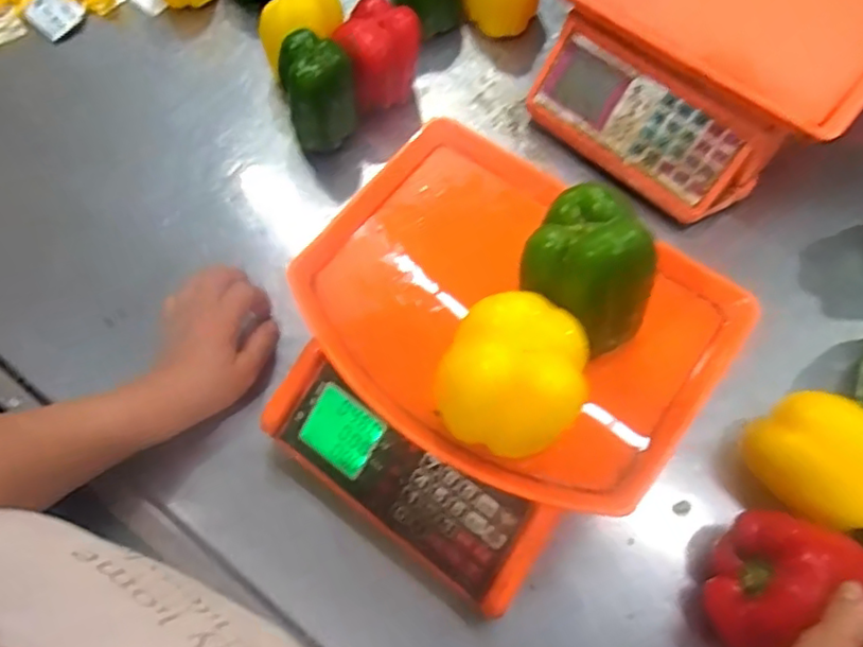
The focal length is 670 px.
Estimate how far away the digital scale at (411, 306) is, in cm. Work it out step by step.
Opposite edges: (326, 224), (650, 488)
Real size ~ 31.6 cm
Apparent size = sqrt((650 - 326)**2 + (488 - 224)**2) = 418 px
Depth = focal length * real size / apparent size = 670 * 31.6 / 418 = 50.7 cm
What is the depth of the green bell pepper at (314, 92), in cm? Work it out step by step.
Opposite edges: (308, 29), (322, 153)
Real size ~ 11.9 cm
Apparent size = sqrt((322 - 308)**2 + (153 - 29)**2) = 125 px
Depth = focal length * real size / apparent size = 670 * 11.9 / 125 = 63.8 cm
